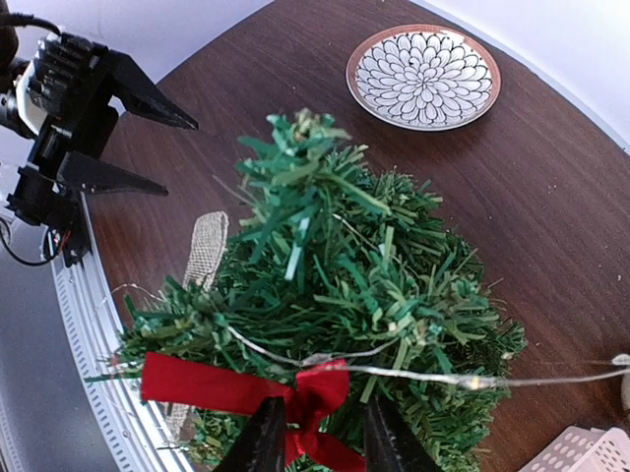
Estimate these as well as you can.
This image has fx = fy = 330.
Operator: If the round patterned disc switched sides relative to the gripper, would it end up on the camera's left?
Robot: Yes
Operator: Suppose a camera move to centre the round patterned disc is too large. Which side of centre will the round patterned disc end up on, right or left?
Robot: Left
